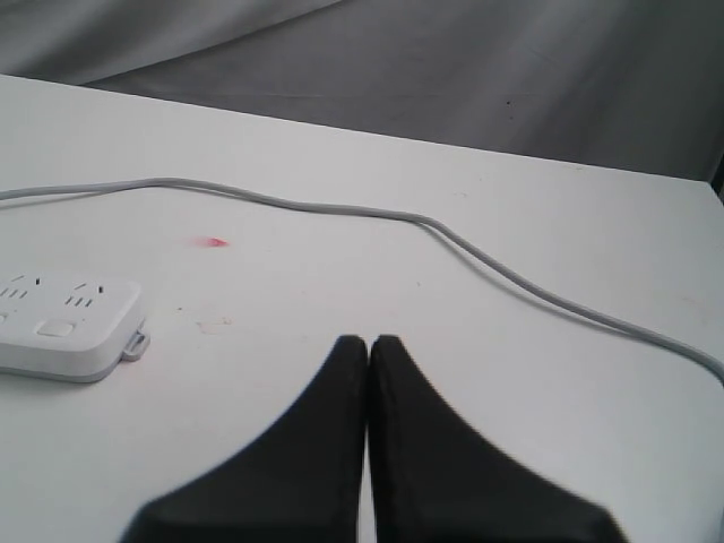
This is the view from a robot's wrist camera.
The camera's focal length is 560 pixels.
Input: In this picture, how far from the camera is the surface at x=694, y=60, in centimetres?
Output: 109.4 centimetres.
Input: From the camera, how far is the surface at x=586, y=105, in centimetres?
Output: 118.5 centimetres.
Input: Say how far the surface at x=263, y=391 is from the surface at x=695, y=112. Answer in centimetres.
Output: 114.7 centimetres.
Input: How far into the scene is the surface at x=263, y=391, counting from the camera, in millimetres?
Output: 345 millimetres.
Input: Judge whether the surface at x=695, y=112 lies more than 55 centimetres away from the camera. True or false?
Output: True.
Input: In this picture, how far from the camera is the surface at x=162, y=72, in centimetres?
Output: 128.5 centimetres.
